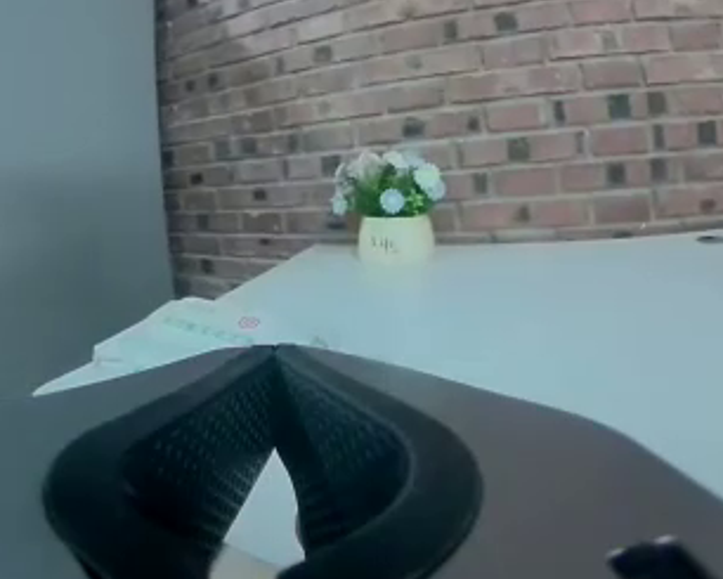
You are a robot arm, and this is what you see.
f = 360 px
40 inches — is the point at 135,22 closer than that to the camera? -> Yep
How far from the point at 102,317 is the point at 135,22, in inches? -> 25.8
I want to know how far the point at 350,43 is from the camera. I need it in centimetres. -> 57.1
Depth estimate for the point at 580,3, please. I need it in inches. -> 17.9
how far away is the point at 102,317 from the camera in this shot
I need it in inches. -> 24.4
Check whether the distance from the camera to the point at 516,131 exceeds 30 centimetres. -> Yep
